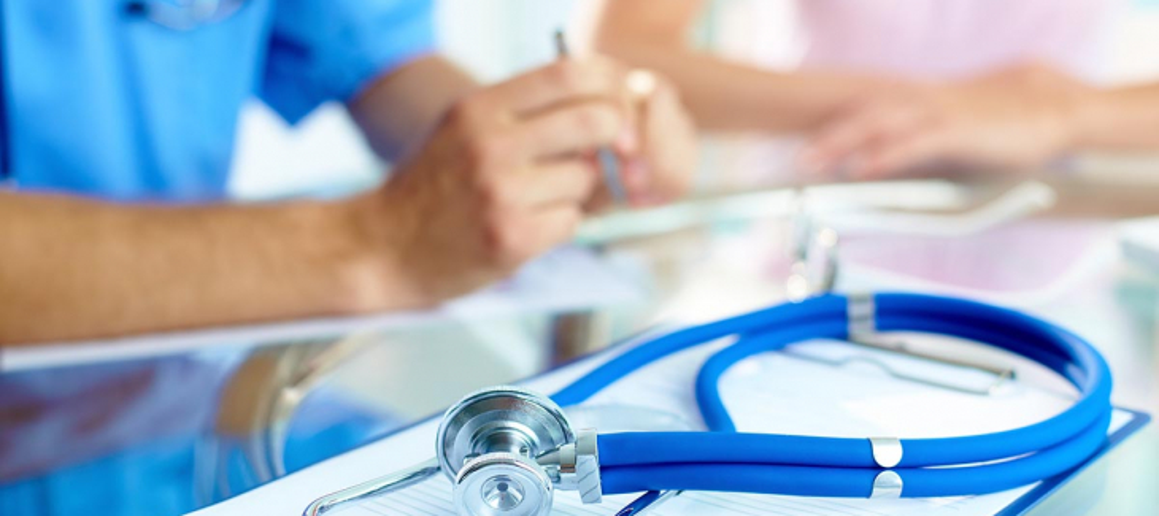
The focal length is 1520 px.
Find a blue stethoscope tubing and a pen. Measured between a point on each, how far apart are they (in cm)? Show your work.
Blue stethoscope tubing: pixel (853, 456), depth ≈ 55.3 cm
Pen: pixel (602, 151), depth ≈ 89.2 cm
Gap in the image plane ≈ 15.9 cm
Depth gap = 89.2 − 55.3 = 33.9 cm
Distance = √(gap in the image plane² + depth gap²) = √(15.9² + 33.9²) = 37.4 cm
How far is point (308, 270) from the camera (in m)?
0.833
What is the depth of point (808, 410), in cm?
62.4
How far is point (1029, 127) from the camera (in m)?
1.100
